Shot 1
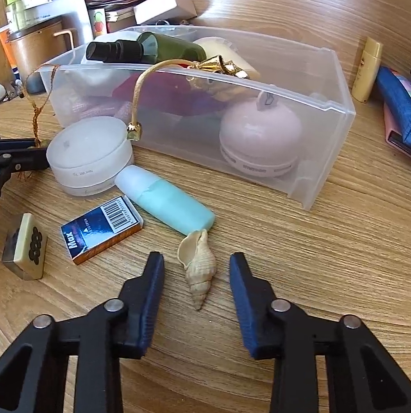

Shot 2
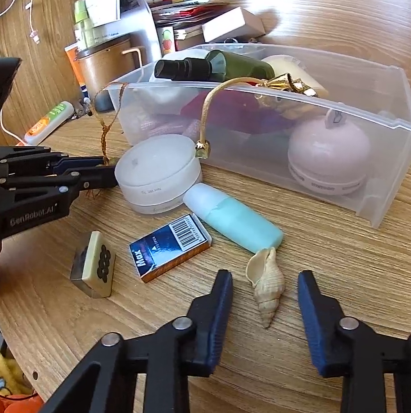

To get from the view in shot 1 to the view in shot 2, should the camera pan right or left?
Left
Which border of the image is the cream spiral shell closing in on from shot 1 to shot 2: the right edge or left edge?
Right edge
